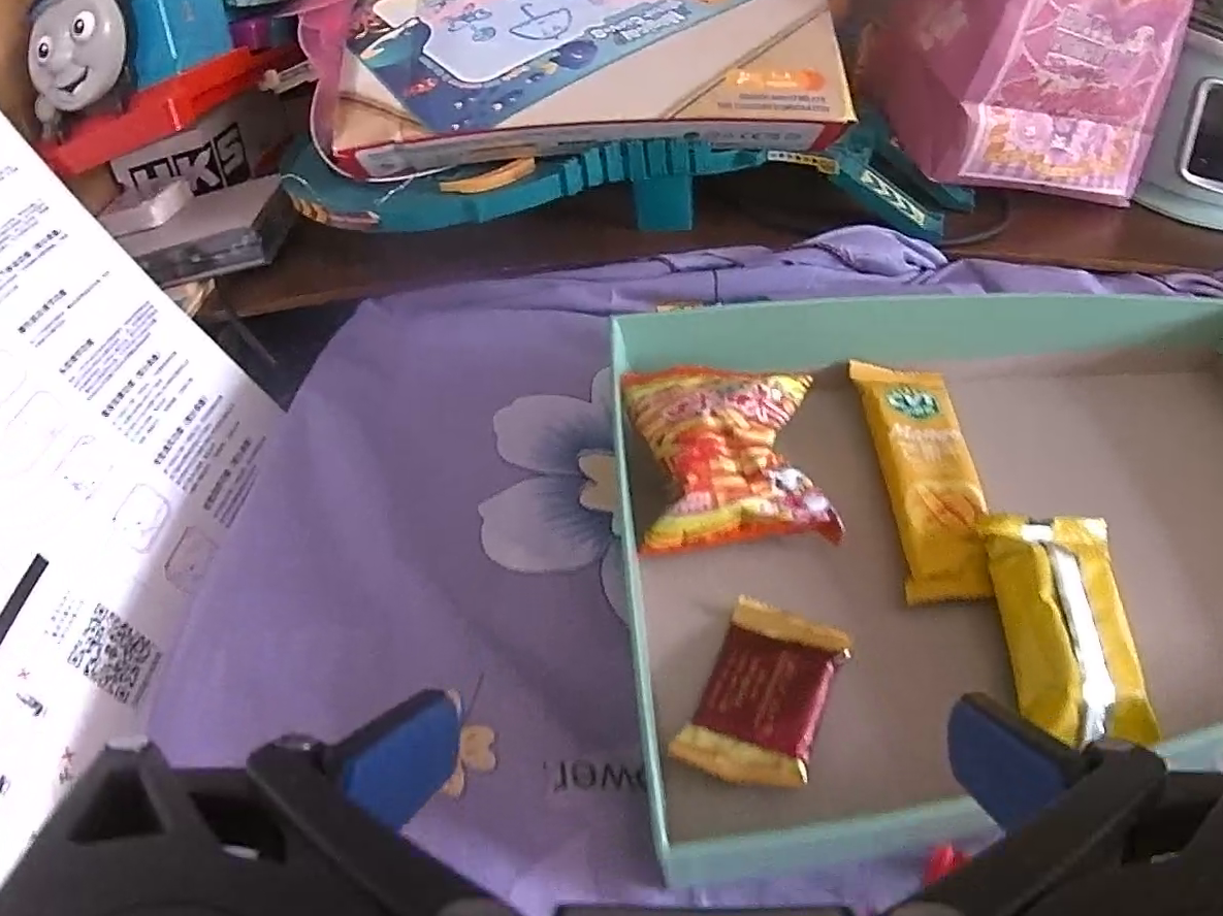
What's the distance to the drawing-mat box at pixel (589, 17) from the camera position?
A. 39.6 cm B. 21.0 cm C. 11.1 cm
A
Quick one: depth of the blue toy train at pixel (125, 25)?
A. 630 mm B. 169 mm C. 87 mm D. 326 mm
D
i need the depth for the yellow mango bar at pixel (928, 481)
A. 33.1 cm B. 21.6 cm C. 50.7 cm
A
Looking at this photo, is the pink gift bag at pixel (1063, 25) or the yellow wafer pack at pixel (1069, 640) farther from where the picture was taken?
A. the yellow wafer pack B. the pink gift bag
B
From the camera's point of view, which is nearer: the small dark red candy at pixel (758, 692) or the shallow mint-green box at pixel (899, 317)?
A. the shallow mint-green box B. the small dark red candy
B
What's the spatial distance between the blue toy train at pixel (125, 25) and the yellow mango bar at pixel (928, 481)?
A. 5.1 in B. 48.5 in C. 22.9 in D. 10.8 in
C
